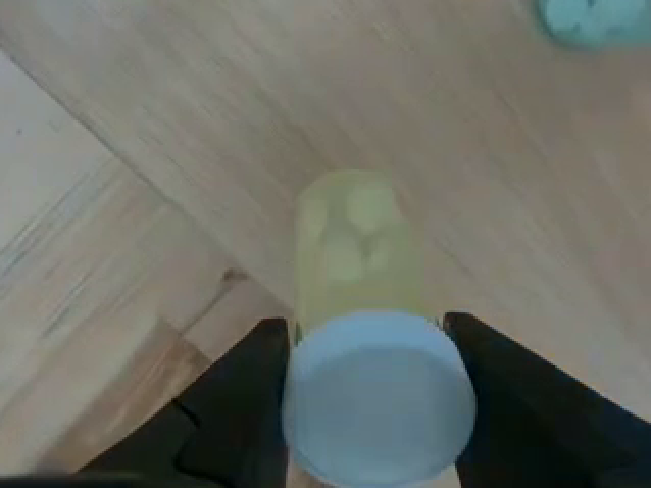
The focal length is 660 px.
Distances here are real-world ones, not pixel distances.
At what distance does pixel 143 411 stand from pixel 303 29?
0.427ft

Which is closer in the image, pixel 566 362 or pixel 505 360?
pixel 505 360

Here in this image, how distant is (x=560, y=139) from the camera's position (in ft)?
0.499

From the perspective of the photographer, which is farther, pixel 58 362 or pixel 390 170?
pixel 58 362

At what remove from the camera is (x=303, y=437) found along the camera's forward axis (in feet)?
0.291

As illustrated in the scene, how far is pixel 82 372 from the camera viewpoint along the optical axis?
0.203 metres

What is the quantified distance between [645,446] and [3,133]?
6.93 inches

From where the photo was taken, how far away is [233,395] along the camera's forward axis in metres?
0.075

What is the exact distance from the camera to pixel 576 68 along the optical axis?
148 mm

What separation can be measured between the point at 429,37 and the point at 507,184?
0.038 meters

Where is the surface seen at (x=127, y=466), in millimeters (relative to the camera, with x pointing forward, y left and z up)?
(60, 18, -20)

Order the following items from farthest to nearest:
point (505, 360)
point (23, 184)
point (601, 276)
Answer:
point (23, 184) > point (601, 276) > point (505, 360)

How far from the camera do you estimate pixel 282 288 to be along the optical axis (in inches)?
6.06

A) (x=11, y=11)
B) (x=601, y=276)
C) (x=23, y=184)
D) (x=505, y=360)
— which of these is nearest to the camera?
(x=505, y=360)

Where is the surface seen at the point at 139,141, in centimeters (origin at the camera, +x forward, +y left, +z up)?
(14.4, 4.1, 2.3)

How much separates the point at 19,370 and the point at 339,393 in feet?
0.489

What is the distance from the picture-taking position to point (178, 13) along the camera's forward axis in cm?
14.0

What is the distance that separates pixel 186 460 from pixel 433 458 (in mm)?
40

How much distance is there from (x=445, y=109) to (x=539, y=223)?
35 mm

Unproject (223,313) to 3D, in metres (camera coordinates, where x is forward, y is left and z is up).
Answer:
(0.202, 0.031, -0.021)

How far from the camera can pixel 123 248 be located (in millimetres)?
194

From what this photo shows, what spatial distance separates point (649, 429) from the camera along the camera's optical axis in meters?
0.069
